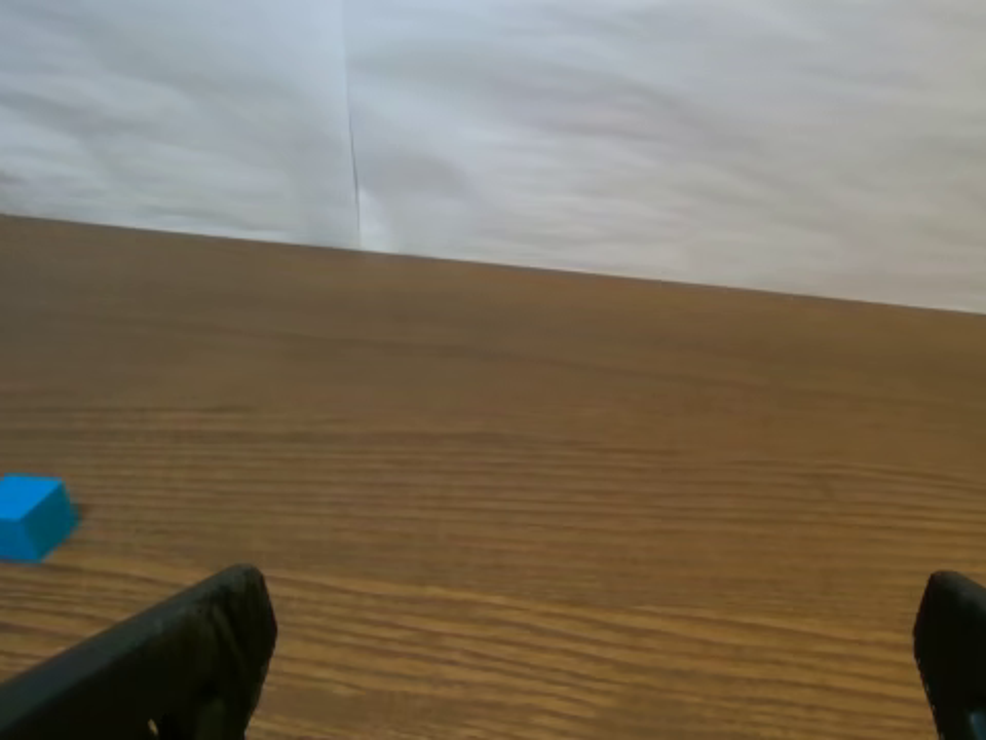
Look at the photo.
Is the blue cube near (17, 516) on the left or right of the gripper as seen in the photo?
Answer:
left
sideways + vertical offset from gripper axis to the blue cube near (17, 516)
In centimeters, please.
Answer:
25.3 cm to the left, 11.7 cm down
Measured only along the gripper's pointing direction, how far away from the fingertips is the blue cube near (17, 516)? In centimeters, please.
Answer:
14.9 cm
